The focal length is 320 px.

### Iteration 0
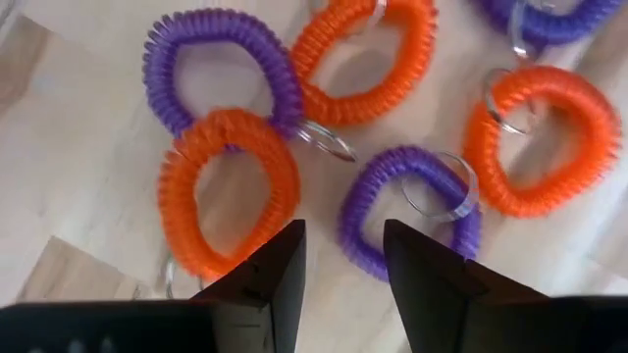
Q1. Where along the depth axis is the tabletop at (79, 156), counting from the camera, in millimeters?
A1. 113 mm.

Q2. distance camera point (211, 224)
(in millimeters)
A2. 115 mm.

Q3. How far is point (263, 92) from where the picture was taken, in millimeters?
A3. 114 mm.


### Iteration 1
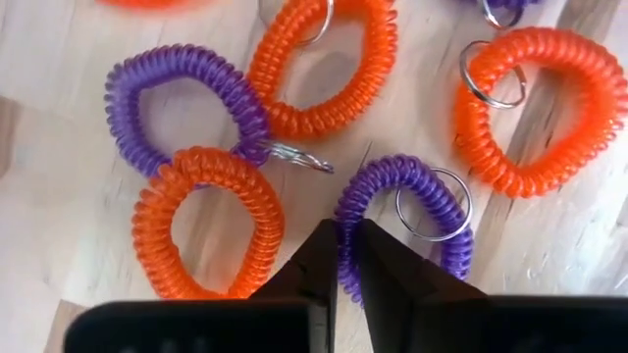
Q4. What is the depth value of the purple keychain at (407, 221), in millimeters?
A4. 96 mm.

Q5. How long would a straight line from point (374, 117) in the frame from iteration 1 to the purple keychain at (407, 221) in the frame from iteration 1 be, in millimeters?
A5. 33 mm.

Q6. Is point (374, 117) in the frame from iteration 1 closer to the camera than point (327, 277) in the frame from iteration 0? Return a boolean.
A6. True


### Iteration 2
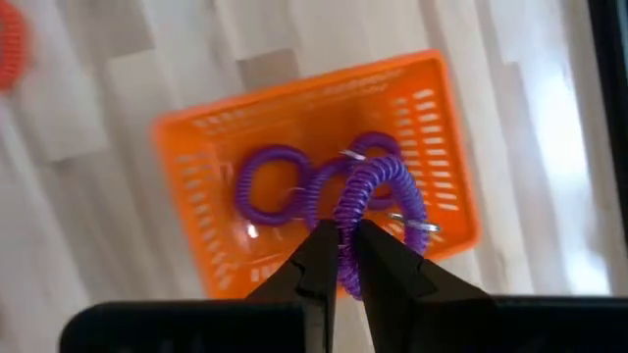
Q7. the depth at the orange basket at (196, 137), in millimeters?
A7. 184 mm.

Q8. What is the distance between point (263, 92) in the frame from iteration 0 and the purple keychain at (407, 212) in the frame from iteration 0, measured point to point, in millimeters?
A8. 69 mm.

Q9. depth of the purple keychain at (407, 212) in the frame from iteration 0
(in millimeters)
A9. 120 mm.


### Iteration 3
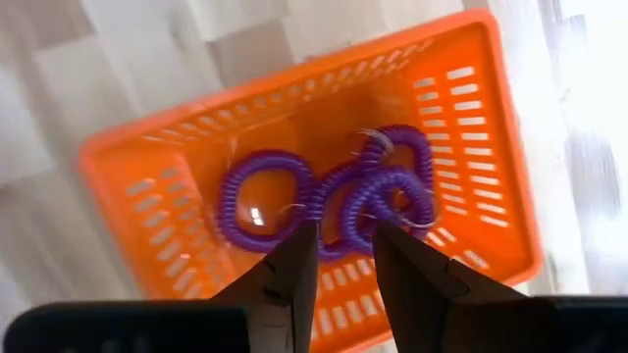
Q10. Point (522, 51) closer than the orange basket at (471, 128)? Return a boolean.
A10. False

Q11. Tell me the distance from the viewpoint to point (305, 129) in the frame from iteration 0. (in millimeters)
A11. 113 mm.

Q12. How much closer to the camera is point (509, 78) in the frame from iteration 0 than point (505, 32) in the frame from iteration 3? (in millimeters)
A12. 68 mm.

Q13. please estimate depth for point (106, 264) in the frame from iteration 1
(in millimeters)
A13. 99 mm.

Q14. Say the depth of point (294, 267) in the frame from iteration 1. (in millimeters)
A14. 70 mm.

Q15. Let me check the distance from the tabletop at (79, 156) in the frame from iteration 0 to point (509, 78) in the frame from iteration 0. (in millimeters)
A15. 155 mm.

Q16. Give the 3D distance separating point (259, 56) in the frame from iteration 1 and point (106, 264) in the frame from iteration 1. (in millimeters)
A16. 80 mm.

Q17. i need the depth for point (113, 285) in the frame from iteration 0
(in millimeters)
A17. 117 mm.

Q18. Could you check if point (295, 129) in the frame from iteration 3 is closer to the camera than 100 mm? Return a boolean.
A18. False

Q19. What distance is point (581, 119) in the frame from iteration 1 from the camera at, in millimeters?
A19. 89 mm.

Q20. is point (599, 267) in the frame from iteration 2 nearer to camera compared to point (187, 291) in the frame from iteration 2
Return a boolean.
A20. False

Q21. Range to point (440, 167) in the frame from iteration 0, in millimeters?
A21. 112 mm.

